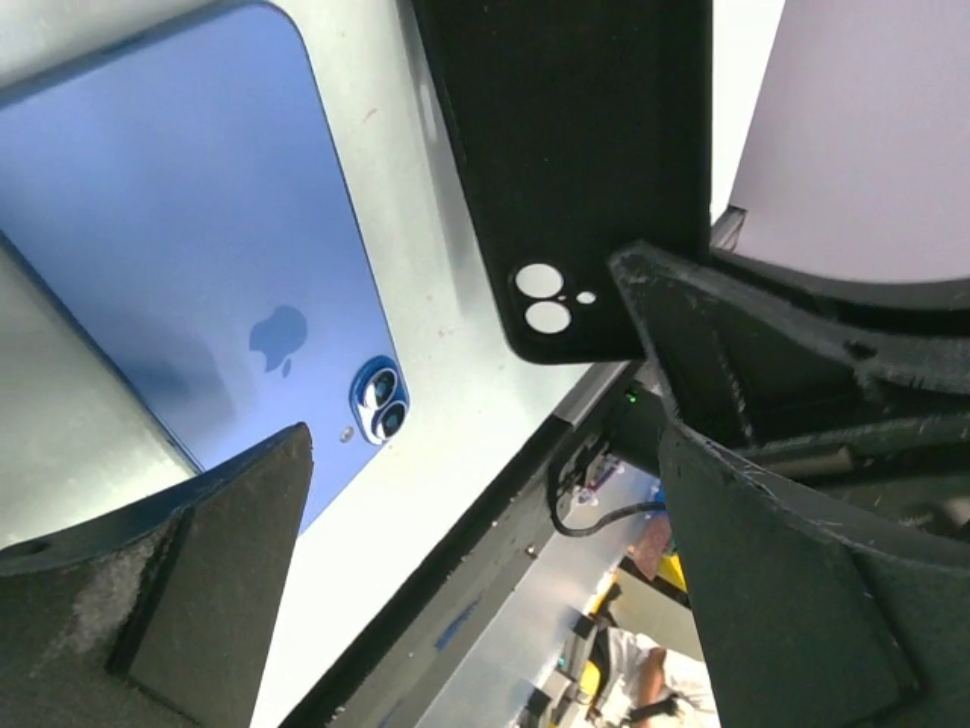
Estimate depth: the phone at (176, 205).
4.8 in

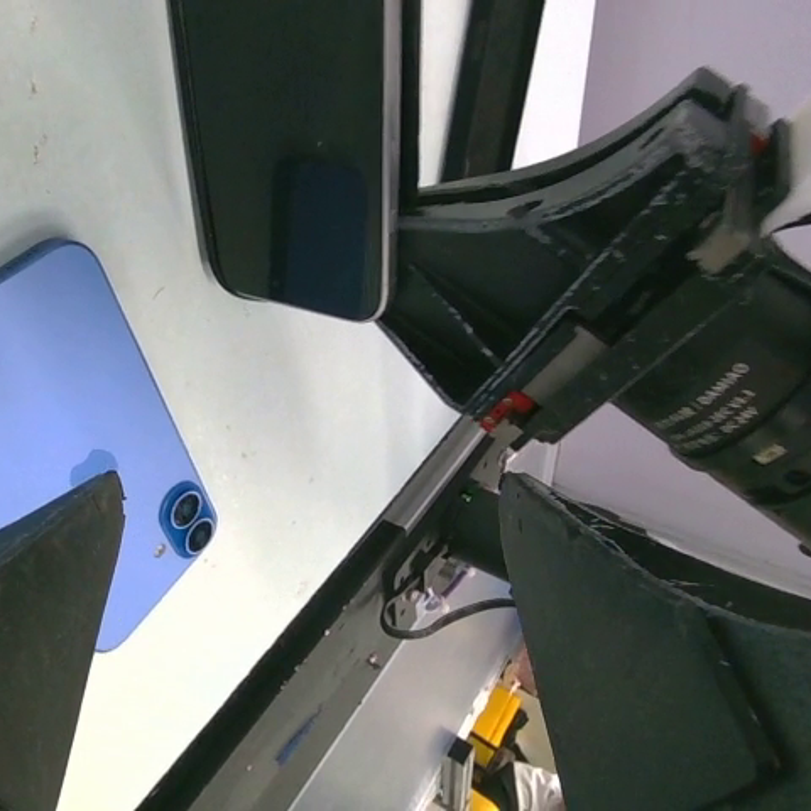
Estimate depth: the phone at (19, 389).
7.5 in

